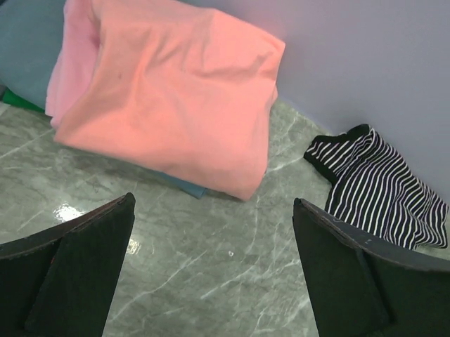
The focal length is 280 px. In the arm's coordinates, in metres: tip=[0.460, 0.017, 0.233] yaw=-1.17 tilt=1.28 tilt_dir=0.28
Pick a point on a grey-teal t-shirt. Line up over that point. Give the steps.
Grey-teal t-shirt: pixel (24, 49)
Where the gripper would land: (152, 243)
Gap right in the image ≈ -0.165 m
Gap up in the image ≈ 0.186 m
Image right, in the arm's axes = (cos(yaw), sin(yaw)) = (cos(-1.17), sin(-1.17)) = (0.390, -0.921)
Image up, in the arm's axes = (-sin(yaw), cos(yaw)) = (0.921, 0.390)
Move = gap right · image right + gap up · image up = -0.165 · (0.390, -0.921) + 0.186 · (0.921, 0.390) = (0.107, 0.225) m
New position = tip + move = (0.460, 0.017) + (0.107, 0.225) = (0.567, 0.242) m
Distance to move = √(0.107² + 0.225²) = 0.249 m
Lined up before the move (within 0.02 m)? 0.249 ≥ 0.02, so no
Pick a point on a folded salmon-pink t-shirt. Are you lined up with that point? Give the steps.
Folded salmon-pink t-shirt: pixel (176, 91)
Where the gripper would land: (152, 243)
Gap right in the image ≈ -0.006 m (measured in the arm's xy plane; from this camera angle, the point appears right of the landing spot)
Gap up in the image ≈ 0.152 m
Image right, in the arm's axes = (cos(yaw), sin(yaw)) = (cos(-1.17), sin(-1.17)) = (0.390, -0.921)
Image up, in the arm's axes = (-sin(yaw), cos(yaw)) = (0.921, 0.390)
Move = gap right · image right + gap up · image up = -0.006 · (0.390, -0.921) + 0.152 · (0.921, 0.390) = (0.138, 0.065) m
New position = tip + move = (0.460, 0.017) + (0.138, 0.065) = (0.598, 0.082) m
Distance to move = √(0.138² + 0.065²) = 0.153 m
Lined up (within 0.02 m)? 0.153 ≥ 0.02, so no
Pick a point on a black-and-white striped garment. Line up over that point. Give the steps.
Black-and-white striped garment: pixel (383, 189)
Where the gripper would land: (152, 243)
Gap right in the image ≈ 0.363 m
Gap up in the image ≈ 0.104 m
Image right, in the arm's axes = (cos(yaw), sin(yaw)) = (cos(-1.17), sin(-1.17)) = (0.390, -0.921)
Image up, in the arm's axes = (-sin(yaw), cos(yaw)) = (0.921, 0.390)
Move = gap right · image right + gap up · image up = 0.363 · (0.390, -0.921) + 0.104 · (0.921, 0.390) = (0.237, -0.294) m
New position = tip + move = (0.460, 0.017) + (0.237, -0.294) = (0.697, -0.277) m
Distance to move = √(0.237² + (-0.294)²) = 0.378 m
Lined up before the move (within 0.02 m)? 0.378 ≥ 0.02, so no
